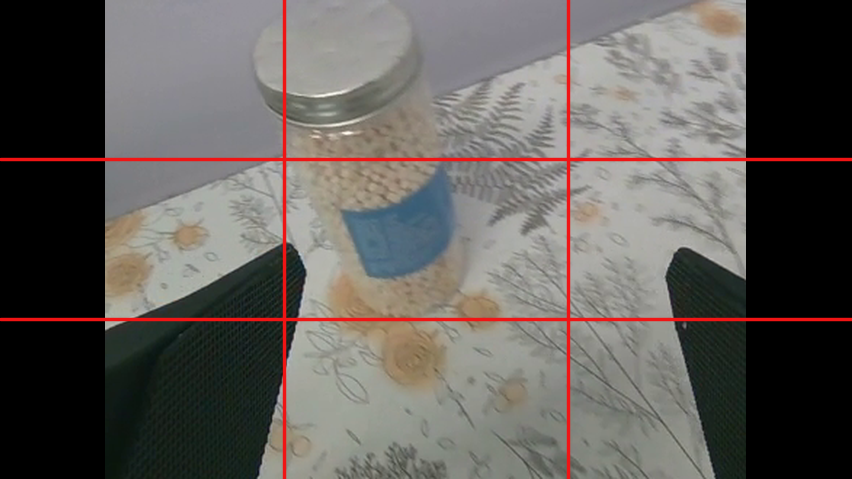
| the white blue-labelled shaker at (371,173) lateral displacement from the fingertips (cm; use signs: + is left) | 4.3 |
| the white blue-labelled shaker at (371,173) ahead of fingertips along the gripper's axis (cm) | 6.8 |
